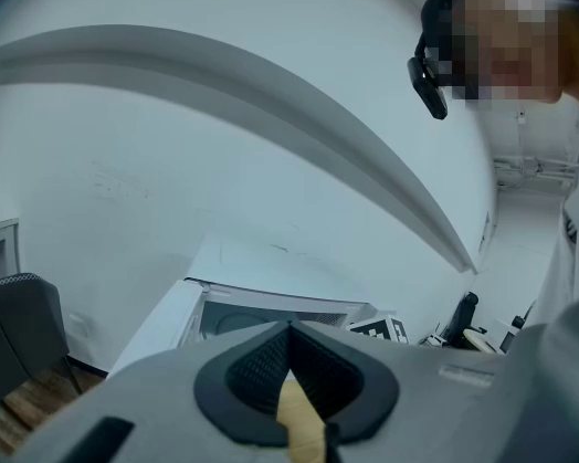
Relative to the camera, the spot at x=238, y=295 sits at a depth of 217 millimetres.
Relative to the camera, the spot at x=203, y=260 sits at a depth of 250 millimetres.
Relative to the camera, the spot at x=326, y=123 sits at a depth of 581 millimetres.
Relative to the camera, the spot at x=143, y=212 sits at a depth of 435 millimetres.
